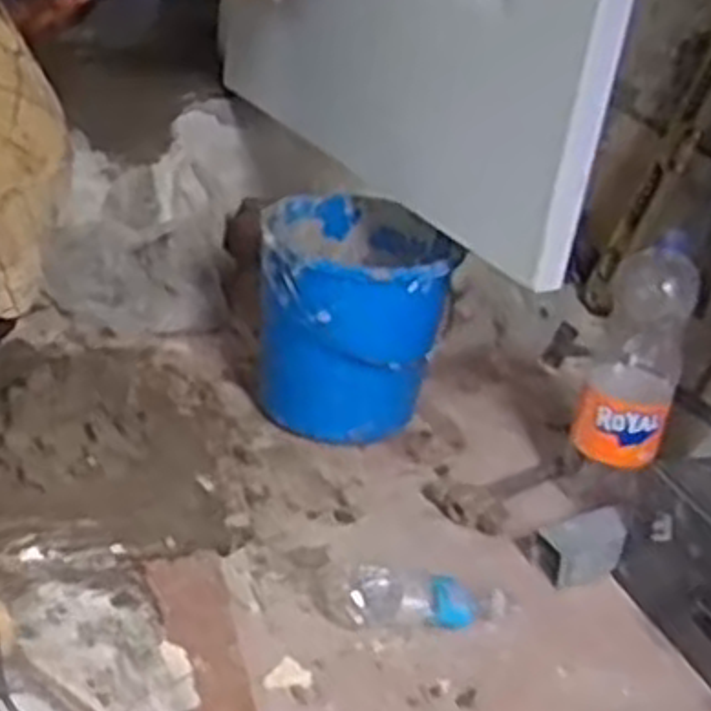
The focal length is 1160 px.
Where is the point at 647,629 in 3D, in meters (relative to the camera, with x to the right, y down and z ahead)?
(0.312, 0.294, 1.258)

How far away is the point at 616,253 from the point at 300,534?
91.9cm

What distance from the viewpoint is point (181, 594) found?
1.142 metres

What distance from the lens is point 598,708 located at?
44.65 inches

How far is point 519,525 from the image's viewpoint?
134.2cm

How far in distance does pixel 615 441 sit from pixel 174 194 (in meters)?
0.822

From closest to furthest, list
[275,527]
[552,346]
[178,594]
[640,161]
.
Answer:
[178,594] → [275,527] → [552,346] → [640,161]

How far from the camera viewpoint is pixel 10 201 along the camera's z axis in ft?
3.869

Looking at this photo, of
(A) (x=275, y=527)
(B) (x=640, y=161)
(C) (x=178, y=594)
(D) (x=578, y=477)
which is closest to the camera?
(C) (x=178, y=594)

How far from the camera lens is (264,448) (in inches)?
56.23

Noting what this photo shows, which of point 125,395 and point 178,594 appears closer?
point 178,594

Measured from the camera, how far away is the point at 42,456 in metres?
1.275

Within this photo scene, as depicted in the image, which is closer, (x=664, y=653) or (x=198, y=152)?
(x=664, y=653)

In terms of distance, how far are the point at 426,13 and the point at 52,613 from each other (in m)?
0.776

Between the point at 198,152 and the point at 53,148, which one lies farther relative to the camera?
the point at 198,152

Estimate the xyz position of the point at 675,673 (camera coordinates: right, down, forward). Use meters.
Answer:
(0.324, 0.323, 1.195)

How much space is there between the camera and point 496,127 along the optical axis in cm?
126.0

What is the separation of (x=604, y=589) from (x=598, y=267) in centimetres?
83.7

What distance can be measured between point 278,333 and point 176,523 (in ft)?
0.973

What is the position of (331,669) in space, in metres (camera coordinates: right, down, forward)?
(-0.023, 0.300, 1.100)

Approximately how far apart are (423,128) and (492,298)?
54.2cm

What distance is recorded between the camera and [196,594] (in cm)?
114.6

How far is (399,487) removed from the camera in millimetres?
1411
